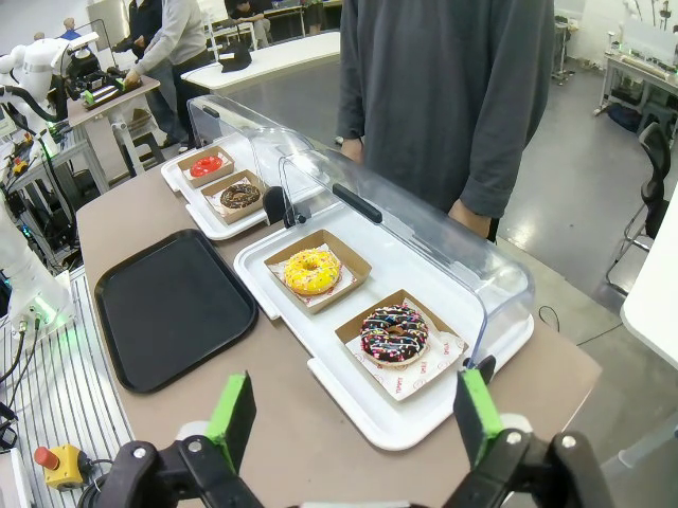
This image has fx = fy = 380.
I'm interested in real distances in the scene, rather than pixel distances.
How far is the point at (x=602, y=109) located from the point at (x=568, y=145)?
1.179 metres.

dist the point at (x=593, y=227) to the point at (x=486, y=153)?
1.815 metres.

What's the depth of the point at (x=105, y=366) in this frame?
0.705 metres.

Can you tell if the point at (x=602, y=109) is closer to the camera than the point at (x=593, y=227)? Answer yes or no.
No.

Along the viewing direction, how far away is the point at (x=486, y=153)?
0.561 metres.

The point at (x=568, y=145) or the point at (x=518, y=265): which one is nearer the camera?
The point at (x=518, y=265).

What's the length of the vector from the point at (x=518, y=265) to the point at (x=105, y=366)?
0.809 metres.

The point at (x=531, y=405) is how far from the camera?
0.441 metres.

